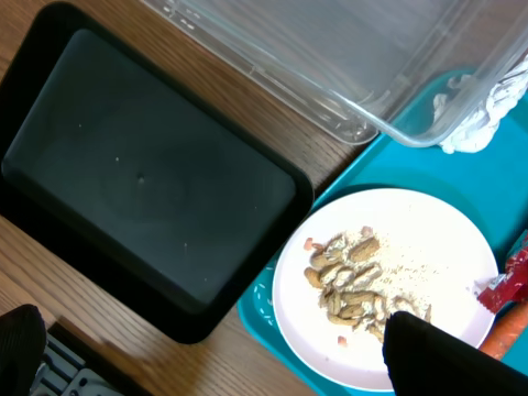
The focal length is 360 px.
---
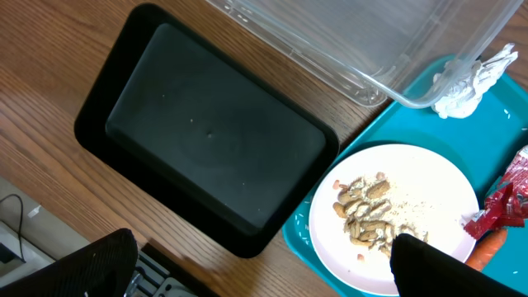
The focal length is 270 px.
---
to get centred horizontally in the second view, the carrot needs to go left.
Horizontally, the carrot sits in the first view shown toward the right.
